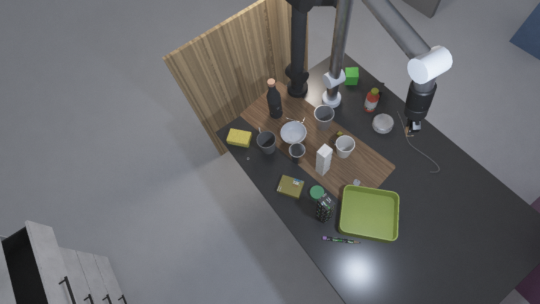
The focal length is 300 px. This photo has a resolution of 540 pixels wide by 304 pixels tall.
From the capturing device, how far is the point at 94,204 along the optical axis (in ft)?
6.796

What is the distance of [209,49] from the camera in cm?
138.0

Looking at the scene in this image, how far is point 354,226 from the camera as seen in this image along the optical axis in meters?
1.145

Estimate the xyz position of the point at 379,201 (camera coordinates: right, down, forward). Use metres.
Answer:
(0.425, 0.191, 1.176)

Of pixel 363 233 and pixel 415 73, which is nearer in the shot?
pixel 415 73

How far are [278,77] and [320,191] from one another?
92.0 centimetres

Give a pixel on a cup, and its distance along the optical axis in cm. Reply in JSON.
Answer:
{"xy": [297, 152], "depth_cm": 128.2}

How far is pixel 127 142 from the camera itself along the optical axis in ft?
7.430

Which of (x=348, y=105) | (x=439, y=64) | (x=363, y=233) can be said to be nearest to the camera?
(x=439, y=64)

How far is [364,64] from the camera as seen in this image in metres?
2.343

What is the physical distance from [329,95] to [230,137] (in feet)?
1.556

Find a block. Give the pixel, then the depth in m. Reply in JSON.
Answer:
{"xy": [351, 76], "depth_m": 1.383}

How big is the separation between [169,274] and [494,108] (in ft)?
7.822

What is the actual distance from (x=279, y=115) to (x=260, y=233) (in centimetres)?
83.3

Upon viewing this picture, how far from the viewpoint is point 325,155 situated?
1087mm

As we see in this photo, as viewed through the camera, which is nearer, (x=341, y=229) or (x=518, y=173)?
(x=341, y=229)

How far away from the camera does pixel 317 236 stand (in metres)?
1.147

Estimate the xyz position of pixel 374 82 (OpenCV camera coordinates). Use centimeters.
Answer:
(46.8, -31.1, 135.4)

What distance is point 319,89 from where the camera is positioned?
143.9 centimetres
